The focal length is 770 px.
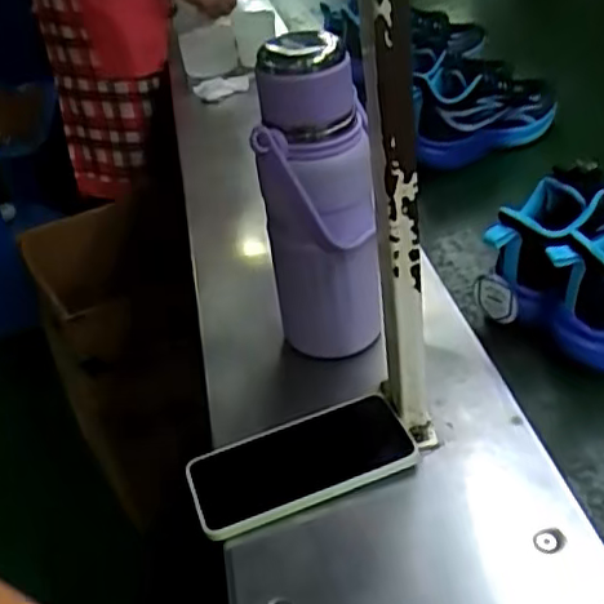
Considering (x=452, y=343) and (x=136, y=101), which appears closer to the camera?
(x=452, y=343)

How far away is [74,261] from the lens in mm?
1166

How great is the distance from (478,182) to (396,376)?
50.9 centimetres

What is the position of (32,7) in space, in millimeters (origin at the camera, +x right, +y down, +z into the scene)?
(-391, -429, 1135)

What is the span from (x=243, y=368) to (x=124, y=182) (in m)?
0.829

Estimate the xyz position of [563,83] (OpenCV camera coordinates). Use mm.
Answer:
(345, -288, 1013)

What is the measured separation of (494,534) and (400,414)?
0.116m

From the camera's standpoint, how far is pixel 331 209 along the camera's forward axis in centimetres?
58.7

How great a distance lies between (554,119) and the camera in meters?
1.033

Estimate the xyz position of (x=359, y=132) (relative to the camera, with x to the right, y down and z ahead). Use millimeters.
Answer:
(43, -128, 580)

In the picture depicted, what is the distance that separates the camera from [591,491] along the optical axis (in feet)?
1.797

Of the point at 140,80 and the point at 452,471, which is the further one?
the point at 140,80

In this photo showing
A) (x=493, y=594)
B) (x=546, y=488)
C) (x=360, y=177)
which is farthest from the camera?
(x=360, y=177)

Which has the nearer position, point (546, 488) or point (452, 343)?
point (546, 488)

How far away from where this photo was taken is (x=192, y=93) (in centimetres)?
126.2

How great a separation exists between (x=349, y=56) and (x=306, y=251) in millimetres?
146

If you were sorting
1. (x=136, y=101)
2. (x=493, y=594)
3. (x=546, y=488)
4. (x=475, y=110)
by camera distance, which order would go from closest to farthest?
(x=493, y=594)
(x=546, y=488)
(x=475, y=110)
(x=136, y=101)

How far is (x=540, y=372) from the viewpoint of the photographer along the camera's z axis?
2.218ft

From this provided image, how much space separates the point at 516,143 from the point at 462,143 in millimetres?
91

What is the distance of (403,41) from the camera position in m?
0.424

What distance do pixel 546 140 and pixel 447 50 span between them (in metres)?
0.187

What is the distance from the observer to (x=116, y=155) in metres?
1.376

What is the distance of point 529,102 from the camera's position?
1.005 meters
